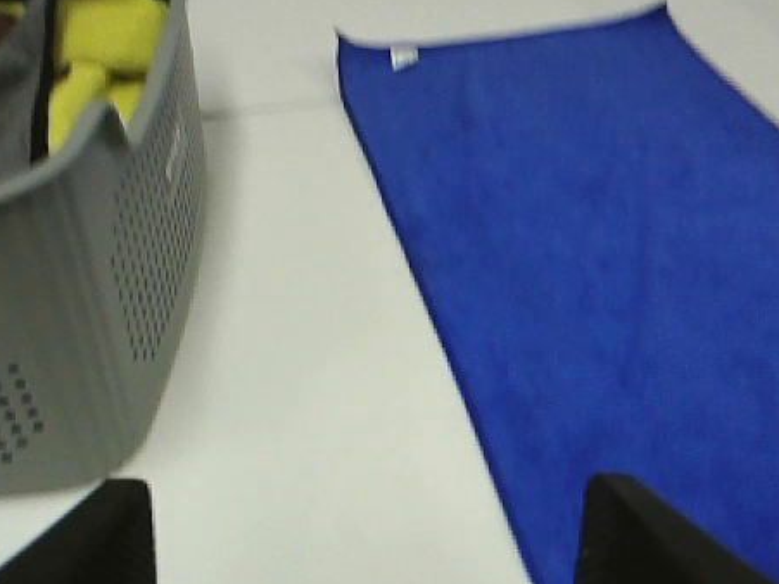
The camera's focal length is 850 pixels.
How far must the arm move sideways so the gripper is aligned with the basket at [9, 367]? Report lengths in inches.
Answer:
left 6.2 in
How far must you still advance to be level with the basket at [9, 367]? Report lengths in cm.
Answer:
approximately 25.5 cm
